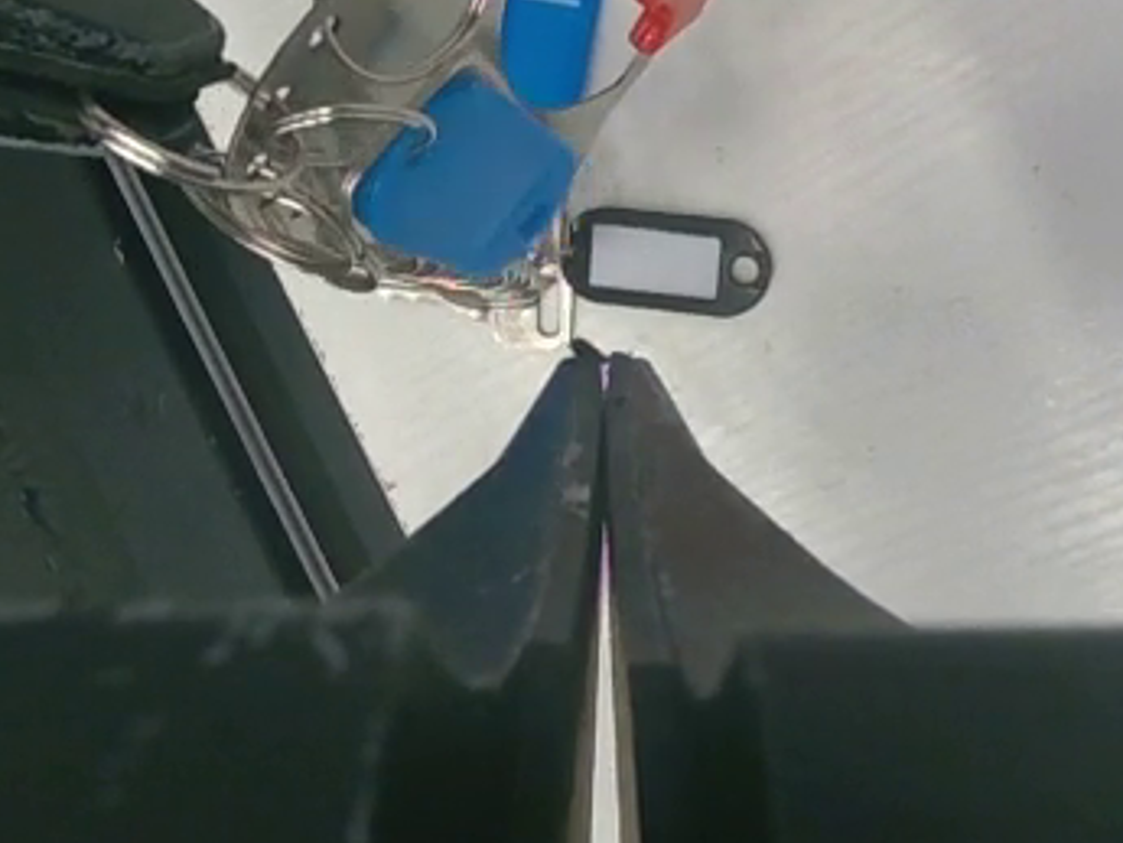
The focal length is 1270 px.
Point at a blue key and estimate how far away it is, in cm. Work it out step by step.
Pixel: (463, 200)
Edge pixels: (413, 253), (527, 115)
Size in pixels = √((527 − 413)² + (253 − 115)²) = 179 px
Real size ≈ 2.1 cm
Depth = focal length × real size / size in pixels = 1270 × 2.1 / 179 = 14.9 cm
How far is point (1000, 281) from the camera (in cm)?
26.5
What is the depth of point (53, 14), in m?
0.106
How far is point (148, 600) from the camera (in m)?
0.335
